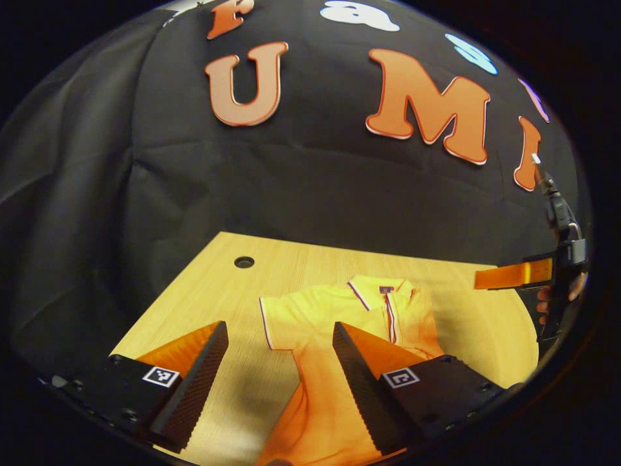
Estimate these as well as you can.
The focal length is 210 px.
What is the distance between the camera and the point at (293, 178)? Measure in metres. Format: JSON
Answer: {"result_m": 0.536}
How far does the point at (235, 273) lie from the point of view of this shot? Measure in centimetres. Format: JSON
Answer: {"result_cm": 44.3}
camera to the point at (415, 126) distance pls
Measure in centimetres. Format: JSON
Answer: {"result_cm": 40.6}
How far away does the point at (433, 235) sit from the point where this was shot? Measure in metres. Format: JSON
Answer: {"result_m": 0.563}
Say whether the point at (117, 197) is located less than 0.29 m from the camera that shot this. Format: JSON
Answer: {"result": false}
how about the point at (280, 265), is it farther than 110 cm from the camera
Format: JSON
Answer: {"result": false}
